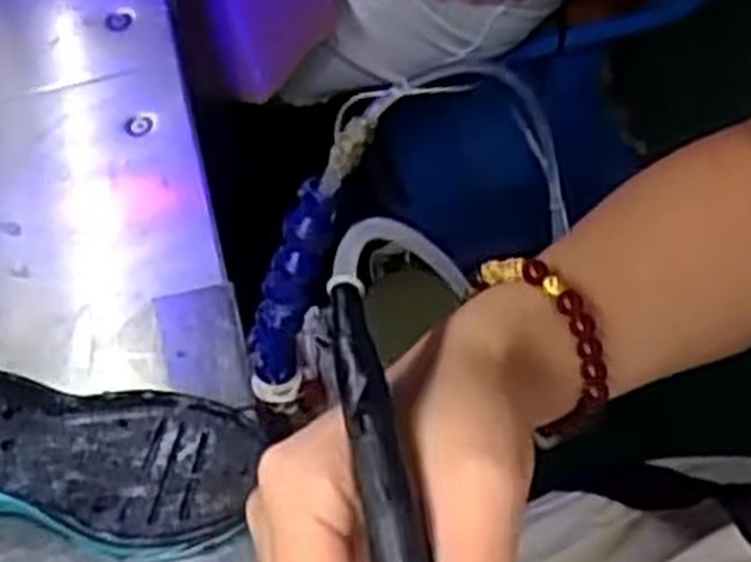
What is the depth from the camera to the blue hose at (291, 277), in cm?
54.5
